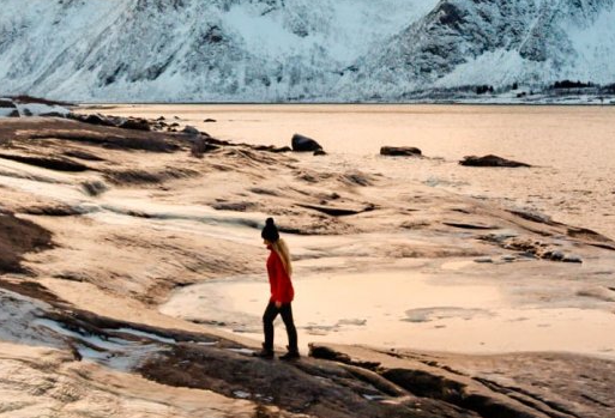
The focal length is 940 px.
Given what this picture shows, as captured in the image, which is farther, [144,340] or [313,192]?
[313,192]

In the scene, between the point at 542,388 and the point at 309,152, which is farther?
the point at 309,152

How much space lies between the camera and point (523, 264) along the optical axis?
70.7 feet

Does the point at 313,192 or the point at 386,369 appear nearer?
the point at 386,369

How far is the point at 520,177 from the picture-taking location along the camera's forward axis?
55010 millimetres

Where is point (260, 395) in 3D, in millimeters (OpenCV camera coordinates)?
(-523, 2124, 10727)

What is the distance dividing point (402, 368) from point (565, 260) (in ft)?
37.9

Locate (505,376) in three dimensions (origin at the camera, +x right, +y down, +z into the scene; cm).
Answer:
(261, 222, 1223)

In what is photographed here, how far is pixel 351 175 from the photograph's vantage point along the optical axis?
3905 cm

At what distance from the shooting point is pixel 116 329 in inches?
495

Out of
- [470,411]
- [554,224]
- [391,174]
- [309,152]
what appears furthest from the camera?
[309,152]

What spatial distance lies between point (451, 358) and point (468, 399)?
1.95 metres

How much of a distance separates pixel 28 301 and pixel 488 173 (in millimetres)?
47357

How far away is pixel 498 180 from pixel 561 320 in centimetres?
3780

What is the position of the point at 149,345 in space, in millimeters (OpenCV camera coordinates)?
(-1997, 1735, 12094)

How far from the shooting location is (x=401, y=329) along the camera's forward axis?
15.6 meters

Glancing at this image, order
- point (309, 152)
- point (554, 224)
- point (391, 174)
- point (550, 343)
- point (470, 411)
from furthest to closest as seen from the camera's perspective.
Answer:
point (309, 152)
point (391, 174)
point (554, 224)
point (550, 343)
point (470, 411)

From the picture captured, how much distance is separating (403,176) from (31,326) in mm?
42862

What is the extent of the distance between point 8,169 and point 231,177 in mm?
9365

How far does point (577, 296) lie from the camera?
18.1 meters

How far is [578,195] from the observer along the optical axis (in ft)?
152

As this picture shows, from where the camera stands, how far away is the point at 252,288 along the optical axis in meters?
18.6

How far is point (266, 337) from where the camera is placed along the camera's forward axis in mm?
12093
